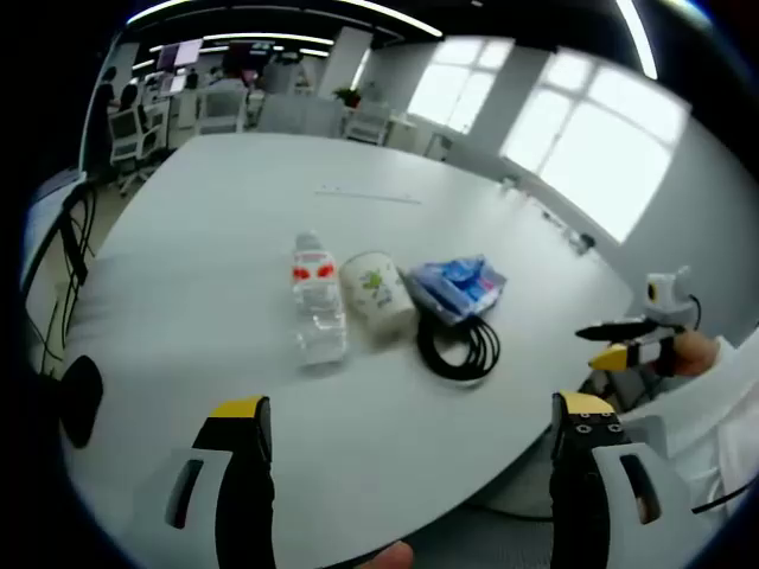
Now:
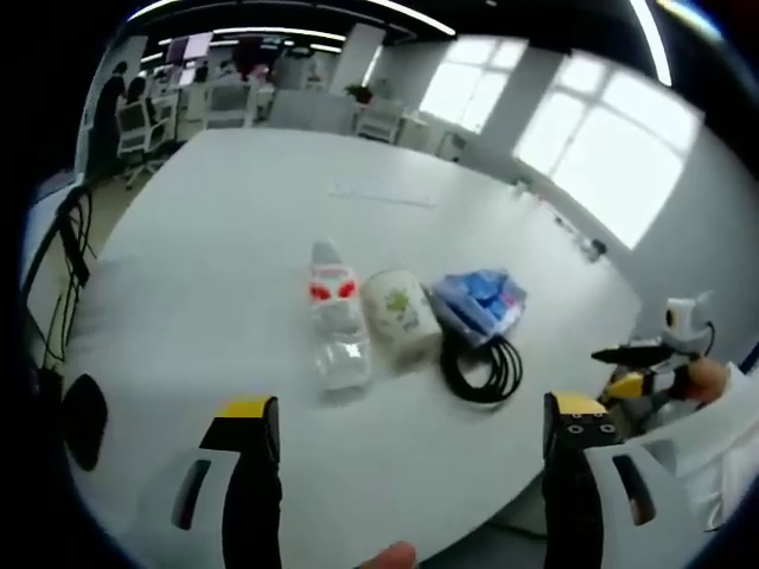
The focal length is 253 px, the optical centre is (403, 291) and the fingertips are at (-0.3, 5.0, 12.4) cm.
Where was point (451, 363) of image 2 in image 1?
[427, 342]
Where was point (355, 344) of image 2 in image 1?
[333, 321]
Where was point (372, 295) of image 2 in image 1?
[350, 277]
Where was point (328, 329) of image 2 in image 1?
[308, 307]
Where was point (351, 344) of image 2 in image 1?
[329, 321]
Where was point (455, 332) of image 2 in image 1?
[430, 311]
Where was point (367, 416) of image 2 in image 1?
[346, 390]
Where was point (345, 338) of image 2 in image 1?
[324, 315]
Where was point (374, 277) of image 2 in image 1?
[351, 261]
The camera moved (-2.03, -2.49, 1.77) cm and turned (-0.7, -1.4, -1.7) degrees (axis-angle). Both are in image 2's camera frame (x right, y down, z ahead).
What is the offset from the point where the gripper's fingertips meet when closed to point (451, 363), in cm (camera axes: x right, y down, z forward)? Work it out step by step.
In image 1: (427, 342)
Lens distortion: too large to triangulate
Depth ≈ 27.5 cm
Right of the camera ≈ 5.4 cm
Down from the camera ≈ 8.1 cm
From the fingertips = (right, down, depth) - fingertips = (5.4, 8.1, 27.5) - (-0.3, 5.0, 12.4) = (5.7, 3.1, 15.1) cm
Between the fingers? no
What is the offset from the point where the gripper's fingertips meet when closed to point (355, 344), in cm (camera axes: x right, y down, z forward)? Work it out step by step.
In image 1: (333, 321)
Lens distortion: small
Without the rotation = (333, 321) rotated by (0.7, 1.4, 1.7) degrees = (339, 316)
Disparity in y = 316 - 344 = -28 px
Pixels from centre = 316 - 291 = 25 px
Depth = (focal length × move down - pixels from centre × move ahead) / disparity = (253 × (-2.49) - 25 × 1.77) / (-28) = (-629.97 - 44.25) / (-28) = -674.22 / (-28) = 24.1 cm
Right of the camera ≈ -4.7 cm
Down from the camera ≈ 5.2 cm
From the fingertips = (right, down, depth) - fingertips = (-4.7, 5.2, 24.1) - (-0.3, 5.0, 12.4) = (-4.4, 0.2, 11.7) cm
Between the fingers? no
